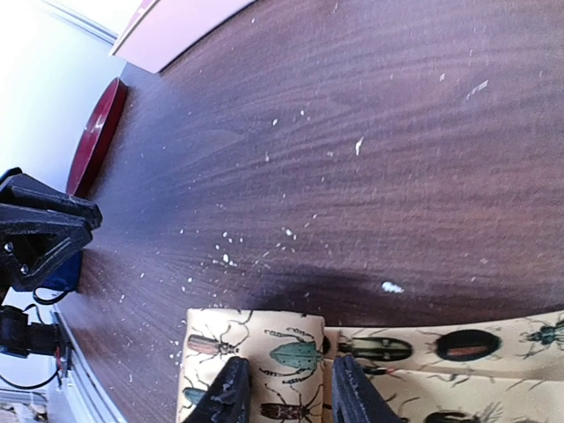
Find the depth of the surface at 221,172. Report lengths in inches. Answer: The depth is 8.2 inches.
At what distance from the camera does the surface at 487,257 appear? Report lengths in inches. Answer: Estimated at 3.6 inches.
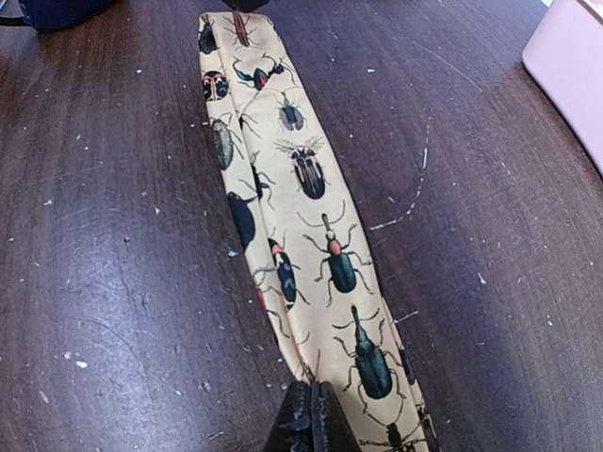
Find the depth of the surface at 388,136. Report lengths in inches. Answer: The depth is 5.6 inches.
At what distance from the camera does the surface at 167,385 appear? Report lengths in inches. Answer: Estimated at 3.6 inches.
